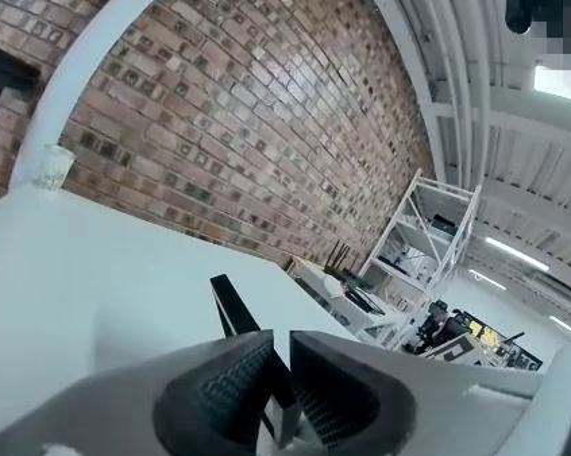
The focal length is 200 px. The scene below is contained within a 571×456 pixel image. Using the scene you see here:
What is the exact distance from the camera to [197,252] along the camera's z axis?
0.498m

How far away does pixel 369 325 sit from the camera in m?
0.815

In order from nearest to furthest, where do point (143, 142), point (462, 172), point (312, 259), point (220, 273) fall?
point (220, 273) → point (143, 142) → point (312, 259) → point (462, 172)

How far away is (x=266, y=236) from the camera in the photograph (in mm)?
1072

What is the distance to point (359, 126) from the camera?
3.808 feet

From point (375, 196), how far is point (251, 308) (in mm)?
1485

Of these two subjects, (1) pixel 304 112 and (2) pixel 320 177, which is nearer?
(1) pixel 304 112

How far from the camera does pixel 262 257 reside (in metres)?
1.116

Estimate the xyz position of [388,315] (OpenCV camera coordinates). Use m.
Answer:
(0.574, 0.485, 1.019)

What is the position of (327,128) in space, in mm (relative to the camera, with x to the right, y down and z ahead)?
(224, -533, 1026)

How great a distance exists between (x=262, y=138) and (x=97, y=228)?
2.337 ft

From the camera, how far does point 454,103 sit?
4.606ft

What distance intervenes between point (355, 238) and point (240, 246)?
3.357ft

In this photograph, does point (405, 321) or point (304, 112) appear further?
point (405, 321)

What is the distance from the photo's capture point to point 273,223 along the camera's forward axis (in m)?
1.066

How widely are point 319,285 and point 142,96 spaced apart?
110.2 cm

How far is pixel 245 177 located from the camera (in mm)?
871

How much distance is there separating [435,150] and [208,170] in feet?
8.342

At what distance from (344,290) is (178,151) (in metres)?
0.971

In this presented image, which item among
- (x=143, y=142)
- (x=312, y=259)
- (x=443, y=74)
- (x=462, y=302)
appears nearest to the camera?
(x=143, y=142)

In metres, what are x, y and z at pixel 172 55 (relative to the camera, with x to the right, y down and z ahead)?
(-0.380, -0.586, 0.520)

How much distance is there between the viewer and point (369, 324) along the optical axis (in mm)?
817
